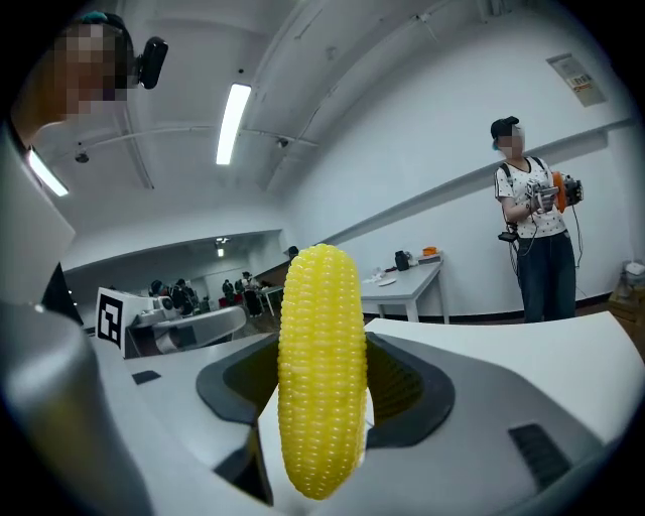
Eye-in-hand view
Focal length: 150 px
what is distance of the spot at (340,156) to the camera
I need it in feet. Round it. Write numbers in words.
Seven feet.

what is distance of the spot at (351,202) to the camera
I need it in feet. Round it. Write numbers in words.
Seven feet.

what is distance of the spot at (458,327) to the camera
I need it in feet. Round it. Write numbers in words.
One foot.

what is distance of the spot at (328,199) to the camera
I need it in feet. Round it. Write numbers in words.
Eight feet.

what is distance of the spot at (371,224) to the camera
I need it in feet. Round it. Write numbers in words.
Seven feet.

